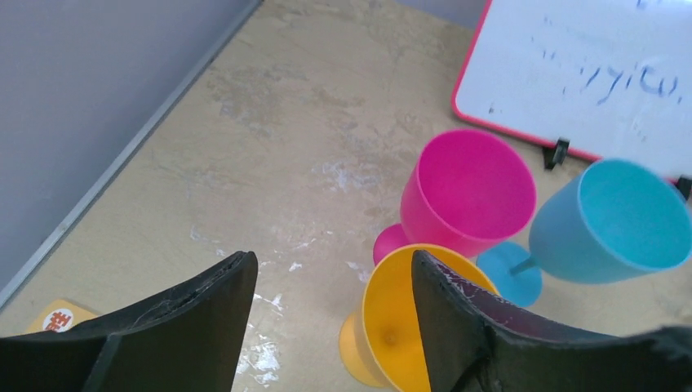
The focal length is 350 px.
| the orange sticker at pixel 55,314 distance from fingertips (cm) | 30.2 |
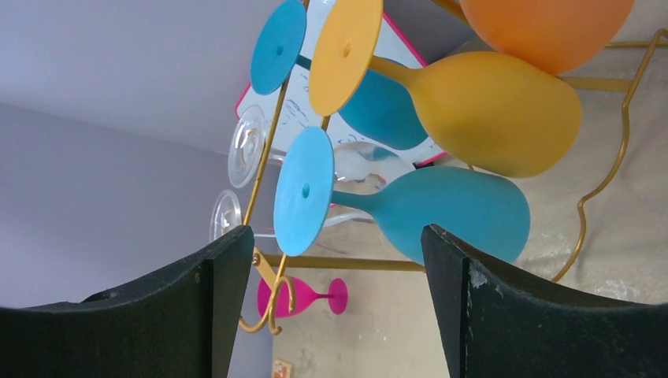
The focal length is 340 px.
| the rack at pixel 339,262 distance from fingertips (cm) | 14.5 |
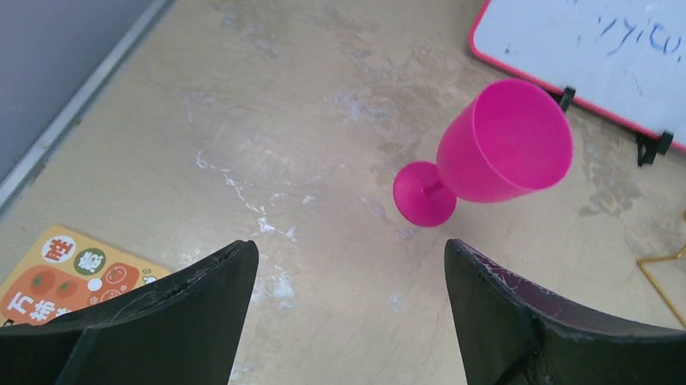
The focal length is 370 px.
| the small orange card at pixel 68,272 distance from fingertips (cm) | 27.5 |
